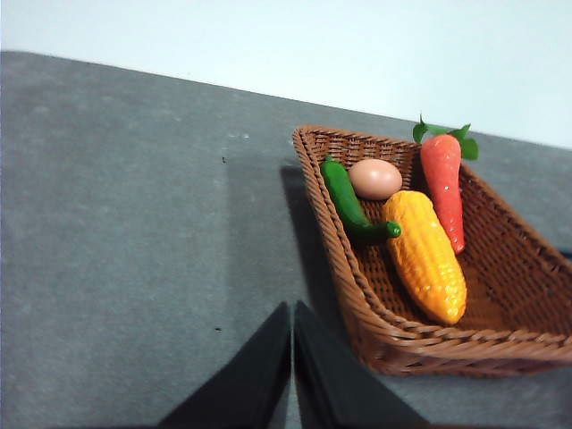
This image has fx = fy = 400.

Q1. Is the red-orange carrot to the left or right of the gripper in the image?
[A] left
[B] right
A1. B

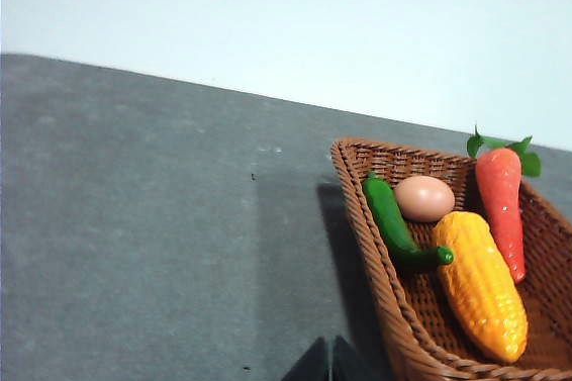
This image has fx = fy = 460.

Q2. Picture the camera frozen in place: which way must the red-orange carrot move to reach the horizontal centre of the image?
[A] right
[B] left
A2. B

